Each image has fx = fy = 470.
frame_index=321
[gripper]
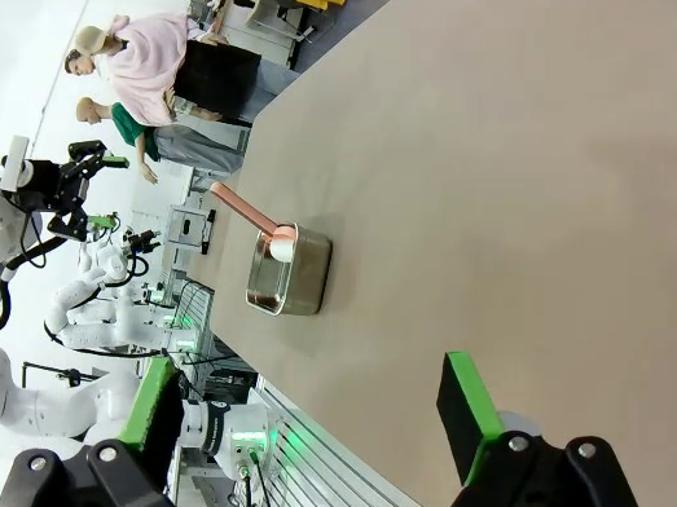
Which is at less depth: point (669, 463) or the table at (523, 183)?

Comparing point (669, 463) with the table at (523, 183), the nearer to the camera is point (669, 463).

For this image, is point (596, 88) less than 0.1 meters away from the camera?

no

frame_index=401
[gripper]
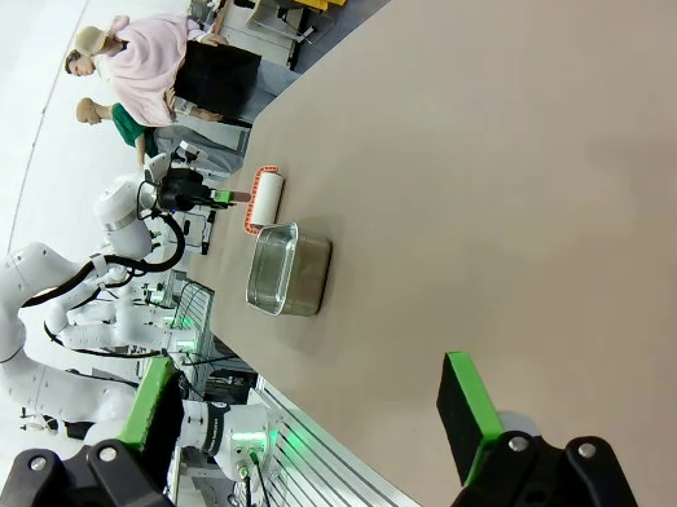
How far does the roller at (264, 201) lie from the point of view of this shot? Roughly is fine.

Measured from the camera, the roller at (264, 201) is 0.86 meters away.

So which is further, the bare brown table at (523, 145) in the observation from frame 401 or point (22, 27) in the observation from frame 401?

Comparing how far the bare brown table at (523, 145) in the observation from frame 401 and point (22, 27) in the observation from frame 401 are from the camera, the farther is point (22, 27) in the observation from frame 401.

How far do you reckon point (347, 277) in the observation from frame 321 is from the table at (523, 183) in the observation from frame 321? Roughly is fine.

Point (347, 277) in the observation from frame 321 and the table at (523, 183) in the observation from frame 321 are 0.27 meters apart.

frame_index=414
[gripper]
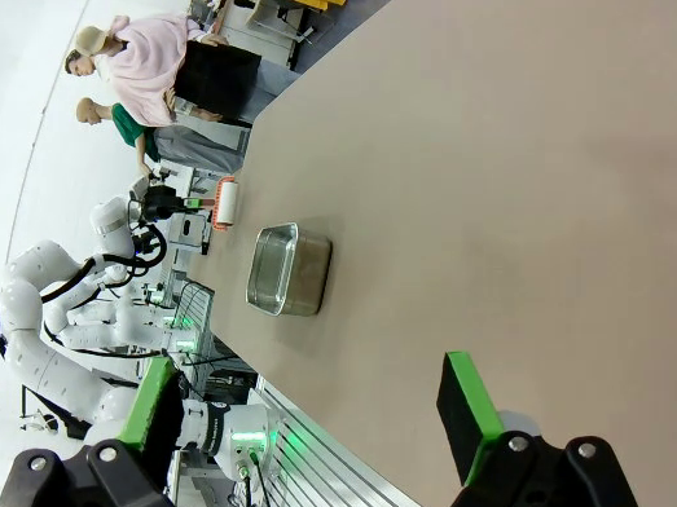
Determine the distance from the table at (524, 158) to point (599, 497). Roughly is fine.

The actual distance between the table at (524, 158) and point (599, 497) is close to 0.32 meters.

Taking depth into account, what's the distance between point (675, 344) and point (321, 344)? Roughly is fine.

A straight line from point (675, 344) to point (321, 344) would be 0.44 meters long.

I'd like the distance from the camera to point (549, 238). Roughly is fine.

Judging by eye, point (549, 238) is 0.31 meters from the camera.

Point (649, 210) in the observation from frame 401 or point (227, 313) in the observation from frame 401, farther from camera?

Between point (649, 210) in the observation from frame 401 and point (227, 313) in the observation from frame 401, the object deeper in the scene is point (227, 313) in the observation from frame 401.

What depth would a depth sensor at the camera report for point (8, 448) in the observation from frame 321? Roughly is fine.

The camera sees point (8, 448) in the observation from frame 321 at a depth of 3.38 meters.

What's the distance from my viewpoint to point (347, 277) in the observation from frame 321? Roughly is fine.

Point (347, 277) in the observation from frame 321 has a depth from the camera of 0.57 meters.

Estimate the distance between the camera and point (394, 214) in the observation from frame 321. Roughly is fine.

Point (394, 214) in the observation from frame 321 sits 0.51 meters from the camera.

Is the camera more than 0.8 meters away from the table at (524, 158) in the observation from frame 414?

no

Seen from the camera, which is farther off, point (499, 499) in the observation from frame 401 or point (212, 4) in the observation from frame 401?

Of point (499, 499) in the observation from frame 401 and point (212, 4) in the observation from frame 401, the one sitting further away is point (212, 4) in the observation from frame 401.

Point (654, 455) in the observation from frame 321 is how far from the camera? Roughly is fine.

From where the picture was taken, point (654, 455) in the observation from frame 321 is about 0.20 meters away.

